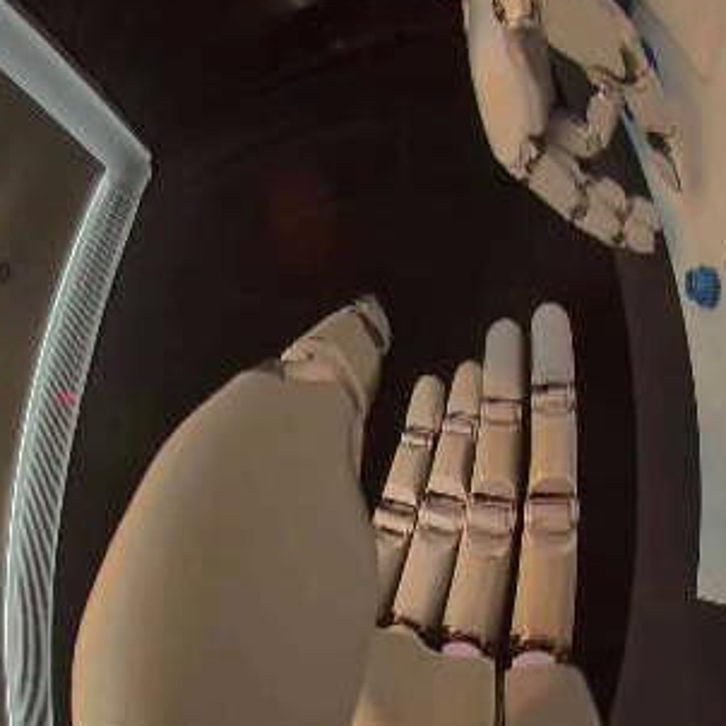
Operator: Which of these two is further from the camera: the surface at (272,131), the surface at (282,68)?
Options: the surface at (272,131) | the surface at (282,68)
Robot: the surface at (282,68)
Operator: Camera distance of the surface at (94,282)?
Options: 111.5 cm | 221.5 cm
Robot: 111.5 cm
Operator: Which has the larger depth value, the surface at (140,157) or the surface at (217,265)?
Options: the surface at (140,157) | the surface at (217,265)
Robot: the surface at (140,157)
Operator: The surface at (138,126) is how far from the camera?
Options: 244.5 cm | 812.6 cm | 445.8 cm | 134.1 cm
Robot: 134.1 cm
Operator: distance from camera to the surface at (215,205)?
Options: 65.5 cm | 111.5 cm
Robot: 111.5 cm
